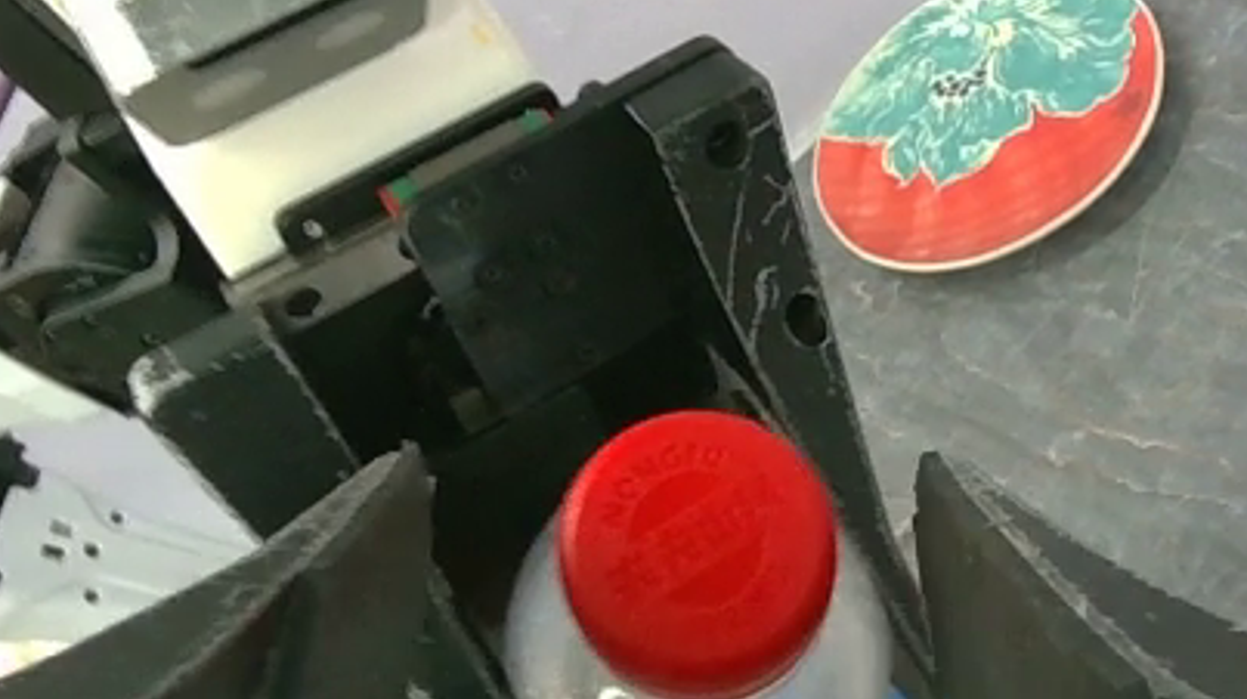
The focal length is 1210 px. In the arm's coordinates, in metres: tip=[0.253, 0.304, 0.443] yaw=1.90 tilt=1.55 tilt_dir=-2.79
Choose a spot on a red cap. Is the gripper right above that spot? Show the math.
Red cap: at (697, 552)
Spot straight below the gripper: (858, 619)
Gap right in the picture ~ 0.008 m (measured parallel to the ground, though from here the point appears left of the landing spot)
Gap up in the picture ~ -0.016 m (measured parallel to the ground, though from here the point appears above the landing spot)
Picture right, in the arm's axes = (cos(yaw), sin(yaw)) = (cos(1.90), sin(1.90)) = (-0.323, 0.946)
Picture up, in the arm's axes = (-sin(yaw), cos(yaw)) = (-0.946, -0.323)
Move = gap right * picture right + gap up * picture up = 0.008 * (-0.323, 0.946) + (-0.016) * (-0.946, -0.323) = (0.013, 0.013) m
Goal = tip + move = (0.253, 0.304) + (0.013, 0.013) = (0.266, 0.317) m
Length of the move = sqrt(0.013**2 + 0.013**2) = 0.018 m
Lined up (within 0.02 m)? 0.018 < 0.02, so yes
